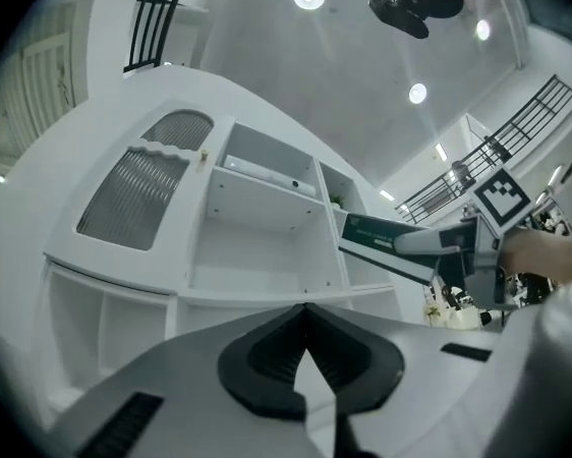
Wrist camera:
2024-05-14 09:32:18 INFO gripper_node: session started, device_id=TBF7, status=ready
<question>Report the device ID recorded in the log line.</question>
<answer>The device ID in the log line is TBF7.</answer>
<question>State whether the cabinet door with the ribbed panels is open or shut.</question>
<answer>The cabinet door is shut.</answer>
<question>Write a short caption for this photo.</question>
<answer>Gripper view of a white shelving cabinet</answer>
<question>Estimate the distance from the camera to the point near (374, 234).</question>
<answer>8.7 in</answer>
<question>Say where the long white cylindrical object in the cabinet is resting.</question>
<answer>On the upper shelf</answer>
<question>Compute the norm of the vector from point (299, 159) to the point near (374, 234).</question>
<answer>23.7 in</answer>
